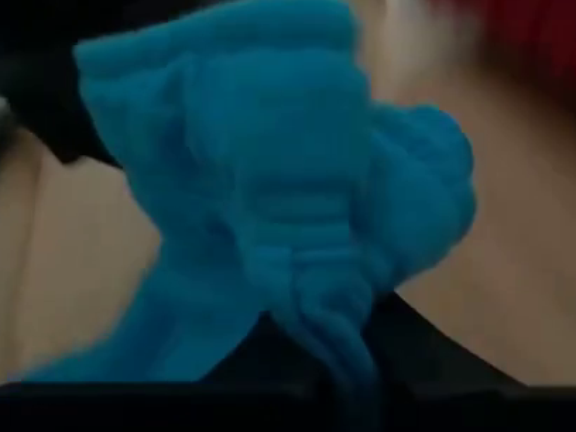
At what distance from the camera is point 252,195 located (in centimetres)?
8.6

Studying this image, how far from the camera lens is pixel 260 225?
3.40 inches

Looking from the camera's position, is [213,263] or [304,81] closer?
[304,81]

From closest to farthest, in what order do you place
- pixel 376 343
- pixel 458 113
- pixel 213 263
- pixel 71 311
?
1. pixel 376 343
2. pixel 213 263
3. pixel 71 311
4. pixel 458 113

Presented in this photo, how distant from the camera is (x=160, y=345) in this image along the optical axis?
0.435 feet

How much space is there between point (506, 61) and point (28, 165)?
35.8 cm

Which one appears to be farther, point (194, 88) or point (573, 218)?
point (573, 218)

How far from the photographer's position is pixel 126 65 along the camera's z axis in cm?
10.2

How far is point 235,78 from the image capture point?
0.085 metres

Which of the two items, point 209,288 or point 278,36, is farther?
point 209,288

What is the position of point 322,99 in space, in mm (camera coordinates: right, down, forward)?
(6, -21, 81)

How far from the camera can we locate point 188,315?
12.7 cm

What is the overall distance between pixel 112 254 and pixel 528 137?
0.262m

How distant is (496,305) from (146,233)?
188 mm

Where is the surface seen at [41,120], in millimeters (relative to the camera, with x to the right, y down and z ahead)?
(-80, -31, 147)

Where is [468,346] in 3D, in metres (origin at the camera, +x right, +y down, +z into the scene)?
(0.079, 0.057, 0.203)

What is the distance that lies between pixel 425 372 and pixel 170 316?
3.40 inches

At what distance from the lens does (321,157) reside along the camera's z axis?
0.273ft

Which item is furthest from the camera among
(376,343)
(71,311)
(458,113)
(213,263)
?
(458,113)

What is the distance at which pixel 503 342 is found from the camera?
0.203 m

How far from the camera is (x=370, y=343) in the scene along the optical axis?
2.96 inches

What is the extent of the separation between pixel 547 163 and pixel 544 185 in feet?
0.067
